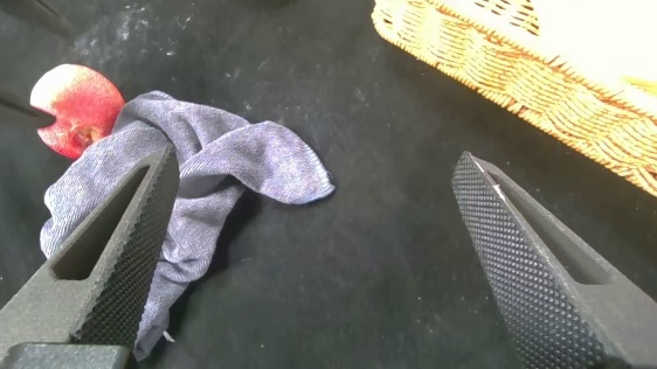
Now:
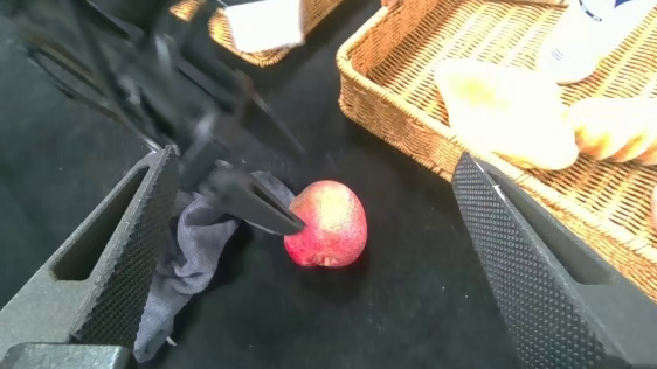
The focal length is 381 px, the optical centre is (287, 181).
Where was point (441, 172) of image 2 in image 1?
[522, 111]
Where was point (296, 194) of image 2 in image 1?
[316, 151]
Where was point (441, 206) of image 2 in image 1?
[520, 160]
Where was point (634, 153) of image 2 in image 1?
out of view
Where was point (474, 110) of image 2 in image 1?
[586, 11]
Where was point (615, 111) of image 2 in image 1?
out of view
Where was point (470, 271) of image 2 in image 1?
hidden
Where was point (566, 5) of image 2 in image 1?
out of view
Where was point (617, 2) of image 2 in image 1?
out of view
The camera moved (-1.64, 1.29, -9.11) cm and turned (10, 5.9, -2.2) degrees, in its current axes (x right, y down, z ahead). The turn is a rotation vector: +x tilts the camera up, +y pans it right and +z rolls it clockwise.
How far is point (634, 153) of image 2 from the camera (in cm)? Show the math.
In image 1: out of view, so can't triangulate
Depth by eye ≈ 30.0 cm
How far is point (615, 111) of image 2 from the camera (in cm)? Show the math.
In image 1: out of view, so can't triangulate
Depth by eye ≈ 29.4 cm
